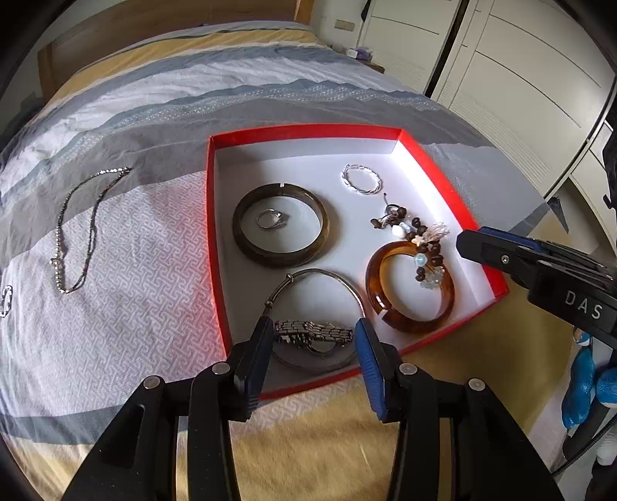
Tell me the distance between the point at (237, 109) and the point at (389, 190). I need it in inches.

9.5 inches

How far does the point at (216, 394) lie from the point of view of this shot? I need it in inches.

2.4 inches

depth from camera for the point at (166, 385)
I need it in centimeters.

6.4 centimeters

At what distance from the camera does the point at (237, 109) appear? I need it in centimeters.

28.7 centimeters

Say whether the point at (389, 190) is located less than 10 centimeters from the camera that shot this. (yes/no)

no

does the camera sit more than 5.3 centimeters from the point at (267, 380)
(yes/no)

yes

